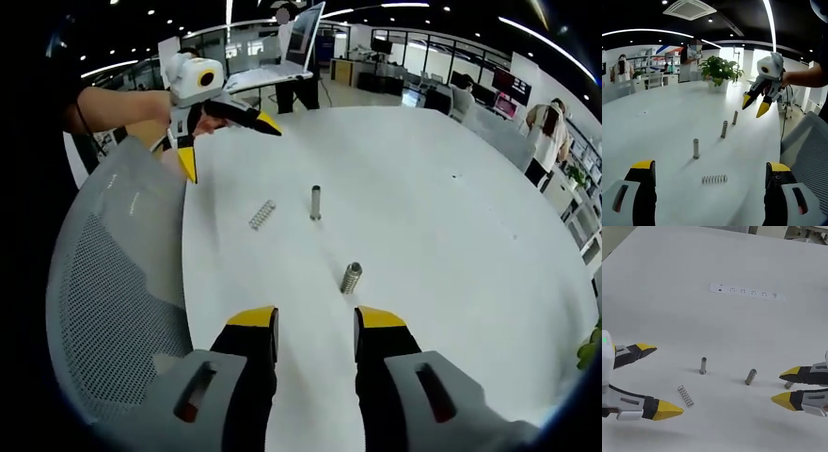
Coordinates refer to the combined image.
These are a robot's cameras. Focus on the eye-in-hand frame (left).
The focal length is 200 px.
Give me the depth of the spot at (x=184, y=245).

263 millimeters

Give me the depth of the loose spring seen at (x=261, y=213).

303 millimeters

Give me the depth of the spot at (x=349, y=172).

379 millimeters

